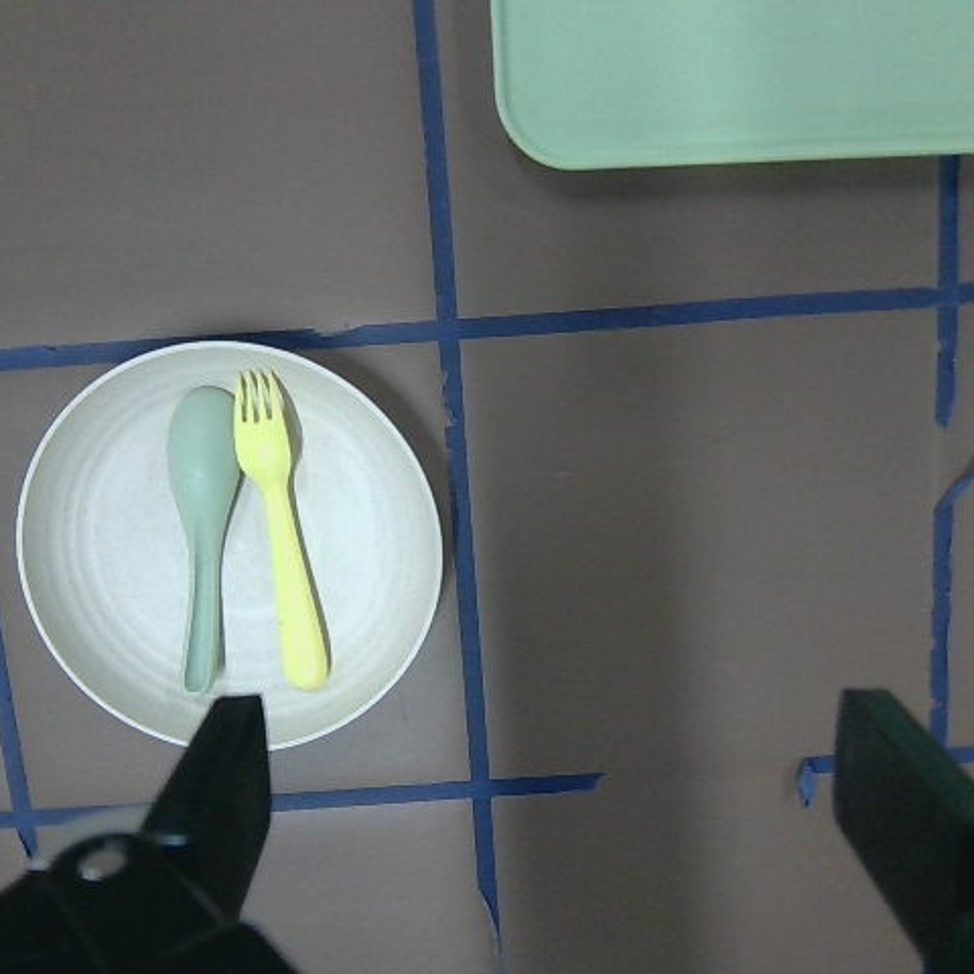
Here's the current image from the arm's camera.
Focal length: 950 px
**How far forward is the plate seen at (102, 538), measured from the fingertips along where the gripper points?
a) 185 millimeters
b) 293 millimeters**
b

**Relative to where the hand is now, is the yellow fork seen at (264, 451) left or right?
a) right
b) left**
b

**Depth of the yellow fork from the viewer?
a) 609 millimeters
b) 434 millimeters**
b

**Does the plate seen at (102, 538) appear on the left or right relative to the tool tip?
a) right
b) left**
b

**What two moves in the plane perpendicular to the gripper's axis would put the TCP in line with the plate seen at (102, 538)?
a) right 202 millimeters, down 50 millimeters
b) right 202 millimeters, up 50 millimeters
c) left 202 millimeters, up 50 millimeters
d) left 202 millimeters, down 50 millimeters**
d

